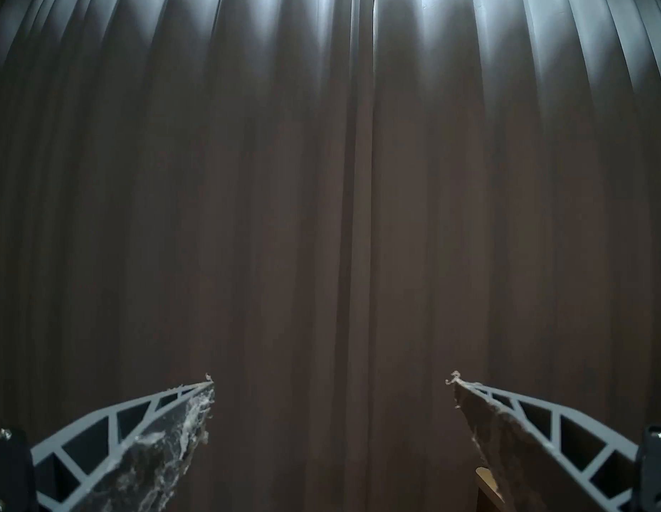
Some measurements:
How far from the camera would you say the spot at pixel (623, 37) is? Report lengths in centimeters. 123.3 cm
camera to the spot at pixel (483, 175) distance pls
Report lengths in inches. 44.4 in
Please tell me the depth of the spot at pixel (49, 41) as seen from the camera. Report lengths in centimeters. 119.9 cm
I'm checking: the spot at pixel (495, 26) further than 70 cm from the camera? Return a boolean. true
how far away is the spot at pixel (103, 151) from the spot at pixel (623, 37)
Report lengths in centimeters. 213.1 cm
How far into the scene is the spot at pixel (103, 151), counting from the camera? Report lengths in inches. 44.2 in
